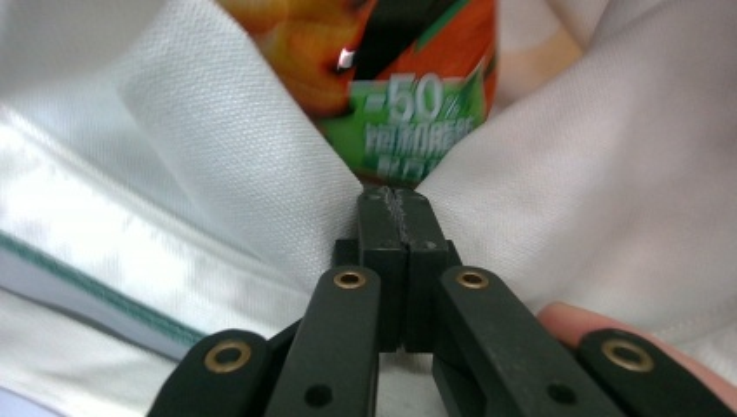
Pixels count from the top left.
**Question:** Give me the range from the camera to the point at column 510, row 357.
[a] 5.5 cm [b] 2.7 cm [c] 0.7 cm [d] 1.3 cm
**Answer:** [a]

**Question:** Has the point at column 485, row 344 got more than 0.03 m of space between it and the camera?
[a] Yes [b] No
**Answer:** [a]

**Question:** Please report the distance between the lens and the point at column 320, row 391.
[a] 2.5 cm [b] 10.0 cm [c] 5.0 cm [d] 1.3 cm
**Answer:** [c]

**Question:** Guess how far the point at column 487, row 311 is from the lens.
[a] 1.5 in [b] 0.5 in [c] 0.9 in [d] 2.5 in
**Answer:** [d]

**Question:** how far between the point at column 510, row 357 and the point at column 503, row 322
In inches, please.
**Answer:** 0.3 in

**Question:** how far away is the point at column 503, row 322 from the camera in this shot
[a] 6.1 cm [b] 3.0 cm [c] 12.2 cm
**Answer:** [a]

